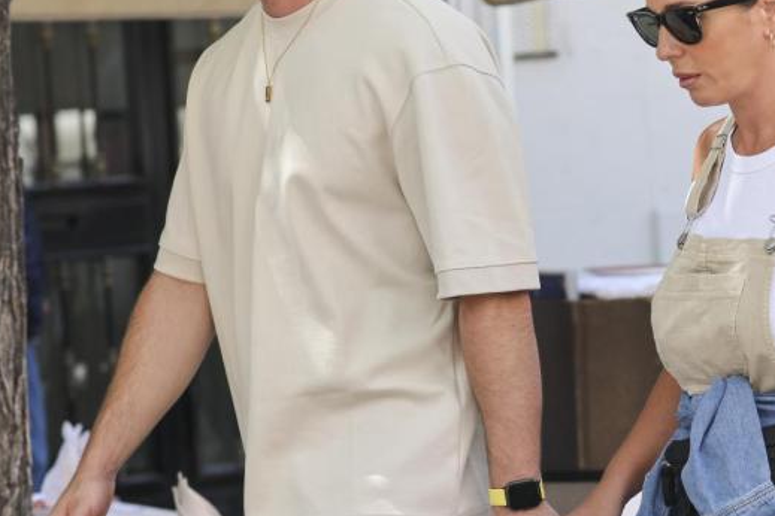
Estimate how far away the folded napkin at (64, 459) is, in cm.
978.1
